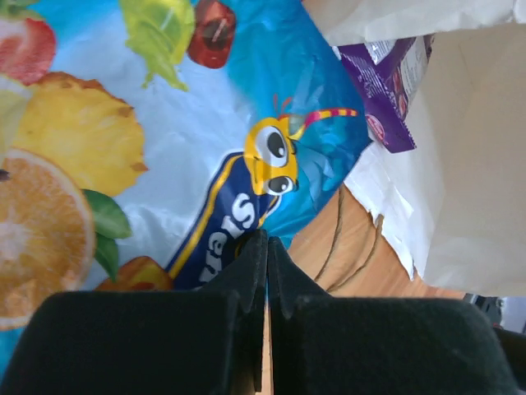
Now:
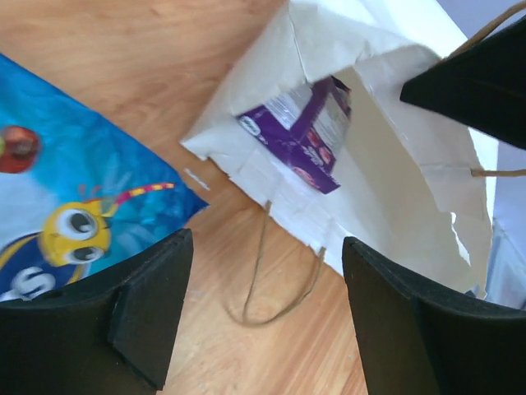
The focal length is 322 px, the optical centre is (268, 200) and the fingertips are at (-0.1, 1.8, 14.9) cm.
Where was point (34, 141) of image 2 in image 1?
[232, 25]
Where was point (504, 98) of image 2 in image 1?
out of view
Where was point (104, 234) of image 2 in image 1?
[293, 161]
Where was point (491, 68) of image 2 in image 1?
out of view
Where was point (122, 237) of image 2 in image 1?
[308, 167]
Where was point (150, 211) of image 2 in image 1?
[333, 139]
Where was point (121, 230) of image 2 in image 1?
[306, 157]
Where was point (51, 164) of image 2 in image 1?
[246, 60]
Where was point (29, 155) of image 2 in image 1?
[223, 45]
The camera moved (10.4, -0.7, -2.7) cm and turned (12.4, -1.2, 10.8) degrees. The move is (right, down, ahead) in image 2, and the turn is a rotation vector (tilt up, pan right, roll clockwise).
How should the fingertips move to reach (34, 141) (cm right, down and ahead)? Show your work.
Match in image 1: (232, 25)
Lens distortion: small
Without the rotation = (232, 25) rotated by (-12.4, 1.2, -10.8) degrees = (218, 115)
Disparity in x = 218 − 34 = 184 px
Pixels from centre = 218 − 268 = -50 px
Depth = (focal length × move right − pixels from centre × move ahead) ÷ disparity = (322 × 10.4 − (-50) × (-2.7)) ÷ 184 = (3348.8 − 135) ÷ 184 = 3213.8 ÷ 184 = 17.5 cm
Right of the camera ≈ -12.9 cm
Down from the camera ≈ -3.3 cm
From the fingertips = (right, down, depth) − fingertips = (-12.9, -3.3, 17.5) − (-0.1, 1.8, 14.9) = (-12.8, -5.1, 2.6) cm
Between the fingers? no
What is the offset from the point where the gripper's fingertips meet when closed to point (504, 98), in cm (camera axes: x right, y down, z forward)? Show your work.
Match in image 1: out of view, so can't triangulate
Depth ≈ 16.8 cm
Right of the camera ≈ 12.5 cm
Down from the camera ≈ -5.4 cm
From the fingertips = (right, down, depth) − fingertips = (12.5, -5.4, 16.8) − (-0.1, 1.8, 14.9) = (12.6, -7.2, 1.9) cm
Between the fingers? no
